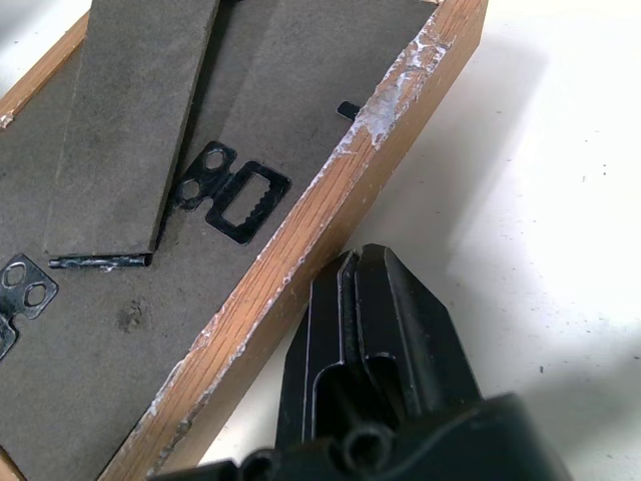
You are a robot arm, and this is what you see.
Input: From where the camera is, is the surface at (617, 157) the more distant one compared to the surface at (288, 420)? (yes/no)
Output: Yes.
Input: Guess how far the surface at (284, 323) is from the lens. [cm] Roughly is fine.
Output: 9 cm, roughly.
Input: Give the depth of the surface at (213, 166) relative to the camera. [cm] Roughly is fine.
Output: About 11 cm from the camera.
Input: Is the surface at (125, 338) more than 15 cm from where the picture was taken? (yes/no)
Output: No.
Input: How far away does the surface at (109, 428) sit from the point where this was shot in cm? Roughly is fine.
Output: 9 cm.
